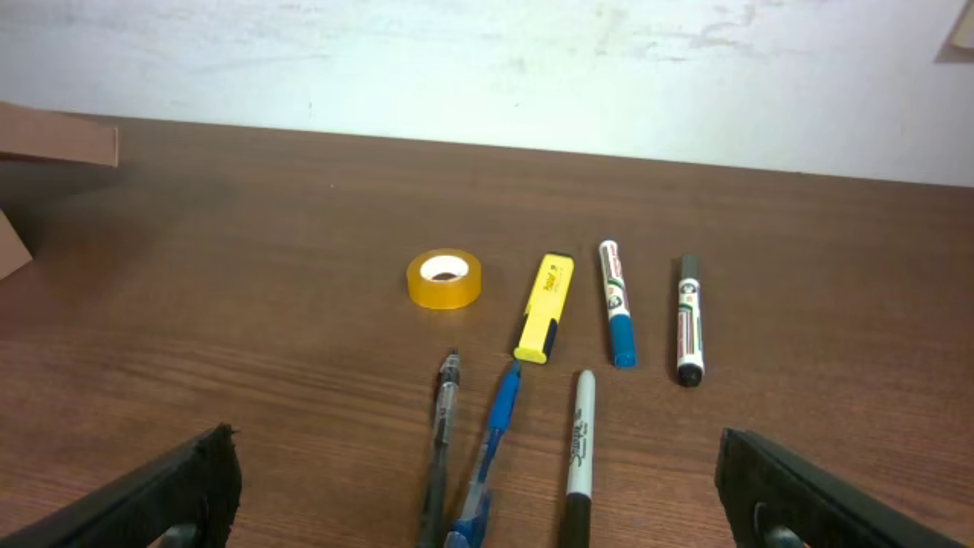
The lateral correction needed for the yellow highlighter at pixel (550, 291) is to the right.
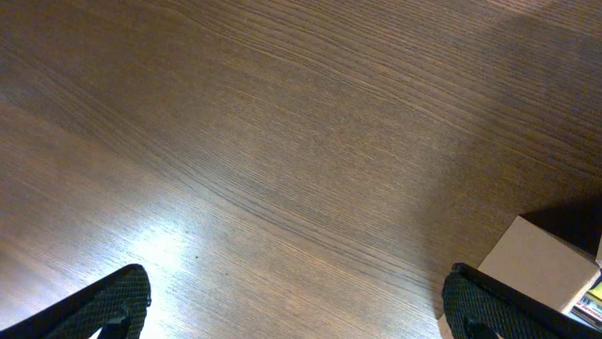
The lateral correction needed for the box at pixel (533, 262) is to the right.
